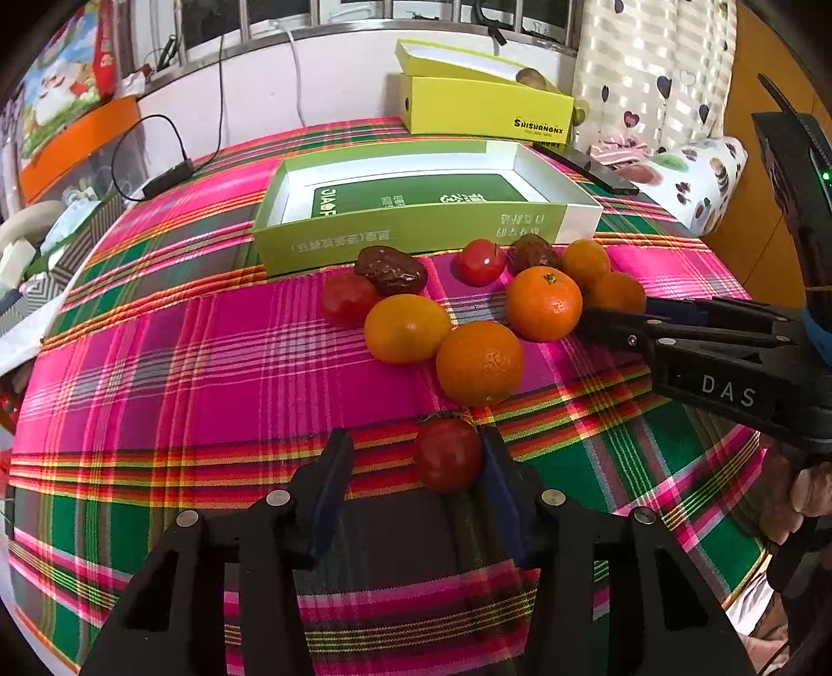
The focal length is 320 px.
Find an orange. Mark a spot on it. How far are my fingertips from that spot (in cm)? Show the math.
Where the fingertips would meet: pixel (415, 436), depth ≈ 13.1 cm
Orange: pixel (481, 358), depth ≈ 11.8 cm
Forward = object depth - fingertip depth = 11.8 - 13.1 = -1.3 cm
Right of the fingertips ≈ 2.5 cm
Down from the fingertips ≈ -3.3 cm
Distance = sqrt(forward^2 + right^2 + down^2) = sqrt((-1.3)^2 + 2.5^2 + (-3.3)^2) = 4.3 cm
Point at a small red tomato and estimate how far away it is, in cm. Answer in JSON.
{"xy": [449, 446], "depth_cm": 10.3}
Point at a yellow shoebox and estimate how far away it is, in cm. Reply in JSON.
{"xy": [455, 90], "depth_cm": 34.7}
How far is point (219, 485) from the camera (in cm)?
11.2
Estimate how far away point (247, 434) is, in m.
0.128
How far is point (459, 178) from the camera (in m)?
0.280
